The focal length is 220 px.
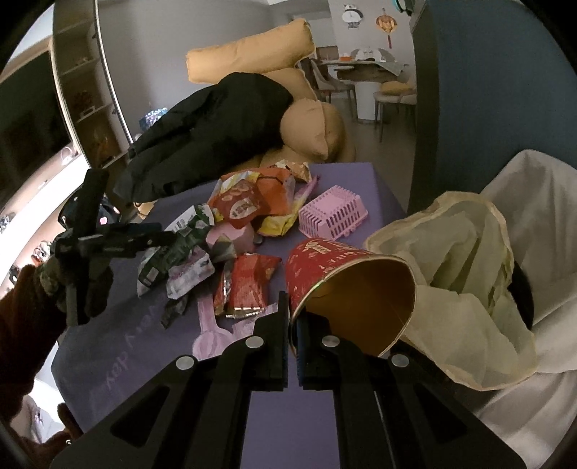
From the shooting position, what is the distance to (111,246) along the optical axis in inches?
7.27

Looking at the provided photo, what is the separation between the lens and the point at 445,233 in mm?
236

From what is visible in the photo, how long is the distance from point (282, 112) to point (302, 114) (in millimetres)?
165

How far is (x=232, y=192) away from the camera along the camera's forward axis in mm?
300

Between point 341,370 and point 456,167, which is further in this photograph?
point 456,167

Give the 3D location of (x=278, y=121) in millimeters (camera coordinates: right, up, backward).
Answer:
(-35, 385, -630)

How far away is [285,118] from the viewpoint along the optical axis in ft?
1.943

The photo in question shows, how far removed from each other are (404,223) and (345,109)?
345.3cm

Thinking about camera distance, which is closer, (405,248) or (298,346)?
(298,346)

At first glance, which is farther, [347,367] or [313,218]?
[313,218]

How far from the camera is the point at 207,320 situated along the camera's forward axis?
0.711 ft

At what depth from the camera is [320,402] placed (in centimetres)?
14.4

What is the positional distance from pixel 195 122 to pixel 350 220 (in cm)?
71.1

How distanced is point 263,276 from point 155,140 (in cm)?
68.7

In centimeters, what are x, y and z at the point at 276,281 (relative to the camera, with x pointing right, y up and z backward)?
(-1.4, -4.3, -24.7)

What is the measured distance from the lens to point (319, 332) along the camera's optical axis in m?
0.086

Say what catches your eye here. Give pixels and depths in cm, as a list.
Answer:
- carton [180,245]: 24.5 cm
- white-lined bin [463,301]: 14.3 cm
- black jacket [216,134]: 56.0 cm
- red paper cup [325,267]: 9.7 cm
- cream bin bag [465,260]: 23.7 cm
- pink plastic basket [334,213]: 25.7 cm

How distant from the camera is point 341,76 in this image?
2049mm
